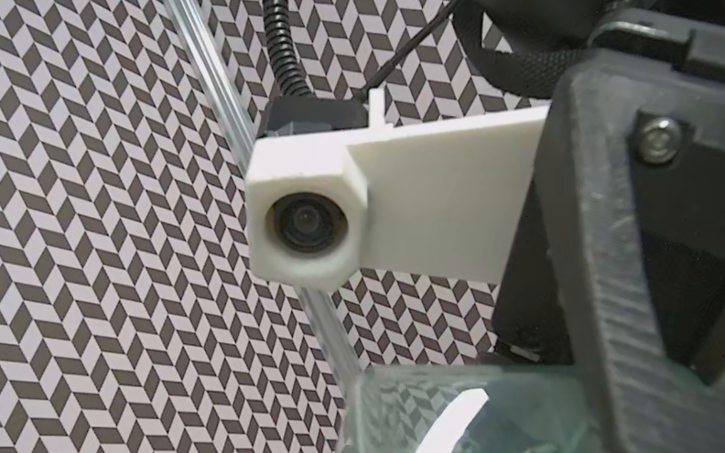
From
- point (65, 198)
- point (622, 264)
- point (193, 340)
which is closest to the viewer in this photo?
point (622, 264)

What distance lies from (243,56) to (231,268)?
26.4 cm

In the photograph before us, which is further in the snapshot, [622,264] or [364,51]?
[364,51]

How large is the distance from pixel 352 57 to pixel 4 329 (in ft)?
1.57

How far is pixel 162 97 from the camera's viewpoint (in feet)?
2.58

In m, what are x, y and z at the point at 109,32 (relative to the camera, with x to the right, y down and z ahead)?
(-0.306, -0.214, 0.751)

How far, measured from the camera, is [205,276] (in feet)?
2.49

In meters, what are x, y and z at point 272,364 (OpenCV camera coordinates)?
(-0.121, 0.178, 0.805)

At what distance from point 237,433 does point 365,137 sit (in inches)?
25.45

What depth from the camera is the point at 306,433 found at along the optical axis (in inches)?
32.20

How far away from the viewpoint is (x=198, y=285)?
74.7 centimetres

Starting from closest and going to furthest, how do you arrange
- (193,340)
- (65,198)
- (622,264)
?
1. (622,264)
2. (65,198)
3. (193,340)

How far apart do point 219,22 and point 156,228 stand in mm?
282

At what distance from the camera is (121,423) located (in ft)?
2.01

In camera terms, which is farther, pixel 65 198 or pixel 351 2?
pixel 351 2

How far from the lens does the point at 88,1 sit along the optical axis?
74.0 centimetres

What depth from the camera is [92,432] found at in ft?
1.92

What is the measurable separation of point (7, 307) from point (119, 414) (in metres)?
0.15

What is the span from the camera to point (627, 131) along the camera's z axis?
0.12 metres

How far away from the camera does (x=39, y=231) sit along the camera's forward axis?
60.6cm

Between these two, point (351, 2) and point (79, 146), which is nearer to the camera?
point (79, 146)

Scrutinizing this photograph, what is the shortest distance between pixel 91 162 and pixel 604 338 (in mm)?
680

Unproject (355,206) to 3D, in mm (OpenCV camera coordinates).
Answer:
(-2, -4, 158)
